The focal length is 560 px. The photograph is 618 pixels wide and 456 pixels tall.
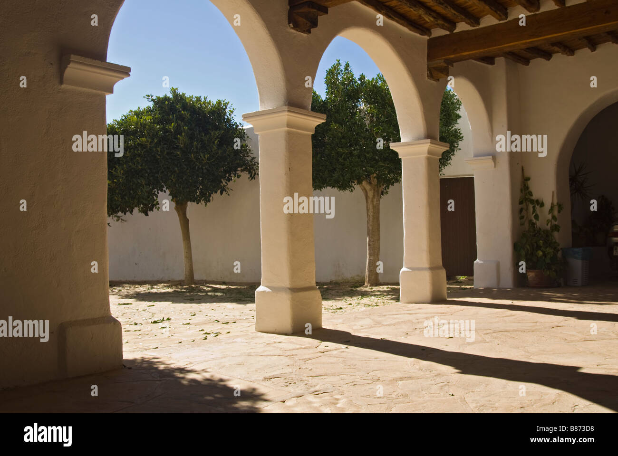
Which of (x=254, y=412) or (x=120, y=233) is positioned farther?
(x=120, y=233)

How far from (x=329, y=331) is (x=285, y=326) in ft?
1.61

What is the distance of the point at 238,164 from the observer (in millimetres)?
12992

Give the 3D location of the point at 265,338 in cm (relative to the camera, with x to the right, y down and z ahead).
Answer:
(-42, 106, 536)

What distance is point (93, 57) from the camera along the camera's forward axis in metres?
4.00

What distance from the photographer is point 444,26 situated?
7.55 meters

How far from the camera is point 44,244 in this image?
12.3ft

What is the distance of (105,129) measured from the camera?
162 inches

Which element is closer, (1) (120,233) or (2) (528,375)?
(2) (528,375)

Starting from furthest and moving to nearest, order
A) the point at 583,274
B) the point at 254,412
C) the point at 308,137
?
the point at 583,274, the point at 308,137, the point at 254,412

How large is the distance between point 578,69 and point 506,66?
115 cm

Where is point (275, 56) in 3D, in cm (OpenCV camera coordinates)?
(-34, -172, 563)

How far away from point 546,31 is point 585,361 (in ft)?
16.0

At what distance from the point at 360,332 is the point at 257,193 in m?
8.78

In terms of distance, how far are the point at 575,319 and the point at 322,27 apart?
426 centimetres

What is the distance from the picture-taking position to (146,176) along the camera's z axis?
40.0 feet

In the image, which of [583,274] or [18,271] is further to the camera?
[583,274]

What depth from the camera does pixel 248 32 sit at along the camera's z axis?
5.59 m

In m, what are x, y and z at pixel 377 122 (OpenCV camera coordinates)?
(1.40, -2.15, 11.45)

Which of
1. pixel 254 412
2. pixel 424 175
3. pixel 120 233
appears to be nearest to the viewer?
pixel 254 412

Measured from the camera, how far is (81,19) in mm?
3949

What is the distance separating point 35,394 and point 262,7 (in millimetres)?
3945

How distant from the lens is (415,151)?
8.17m
